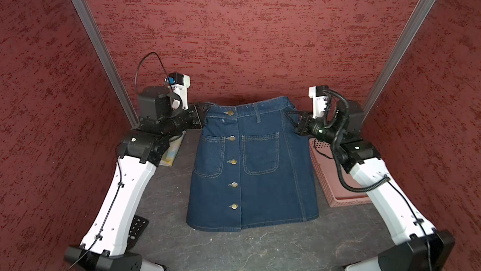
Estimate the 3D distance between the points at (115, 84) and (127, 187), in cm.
77.6
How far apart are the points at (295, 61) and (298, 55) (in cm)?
2.9
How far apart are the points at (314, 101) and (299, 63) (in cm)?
41.6
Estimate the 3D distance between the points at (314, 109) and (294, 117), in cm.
8.1
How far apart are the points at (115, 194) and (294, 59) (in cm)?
85.4
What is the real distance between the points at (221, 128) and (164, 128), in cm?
20.6
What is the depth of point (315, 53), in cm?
93.3
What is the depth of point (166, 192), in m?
0.990
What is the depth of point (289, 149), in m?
0.745
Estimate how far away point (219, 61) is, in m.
0.962
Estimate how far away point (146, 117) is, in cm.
48.3
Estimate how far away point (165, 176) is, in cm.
105.1
